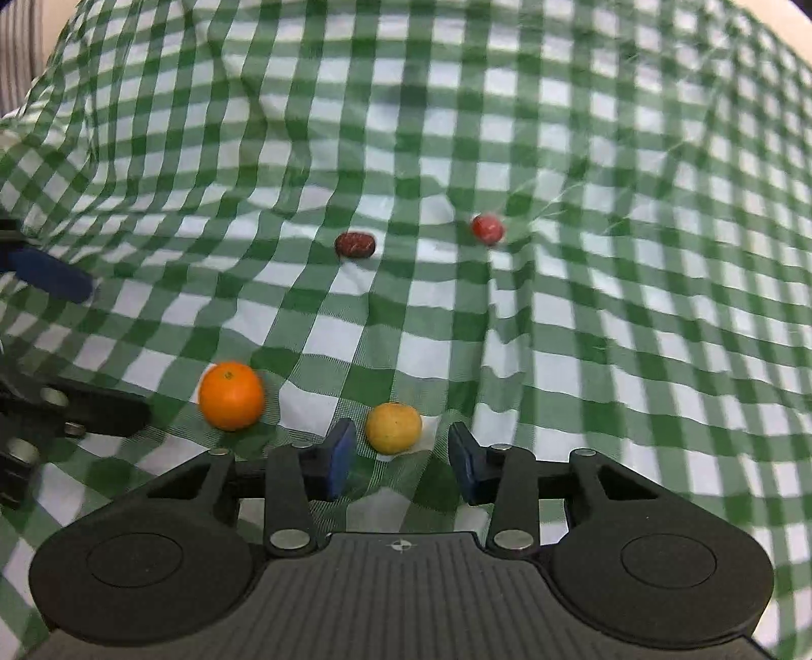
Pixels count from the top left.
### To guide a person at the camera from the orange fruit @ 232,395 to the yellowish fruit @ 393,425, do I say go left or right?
right

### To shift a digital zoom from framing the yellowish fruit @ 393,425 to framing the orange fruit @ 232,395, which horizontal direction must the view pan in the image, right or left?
left

